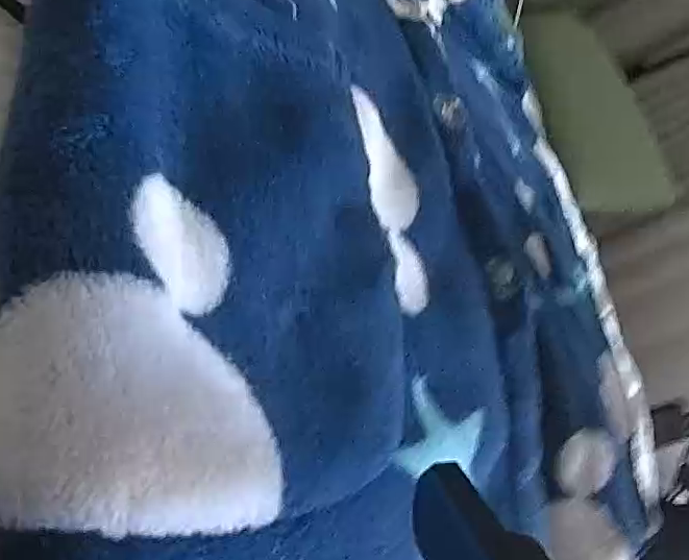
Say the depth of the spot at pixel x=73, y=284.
Close to 0.096 metres.
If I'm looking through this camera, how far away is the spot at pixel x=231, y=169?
Maybe 0.142 metres.
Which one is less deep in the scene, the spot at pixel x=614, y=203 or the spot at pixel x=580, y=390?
Should be the spot at pixel x=580, y=390.
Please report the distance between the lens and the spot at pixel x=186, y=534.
Depth: 0.092 metres.
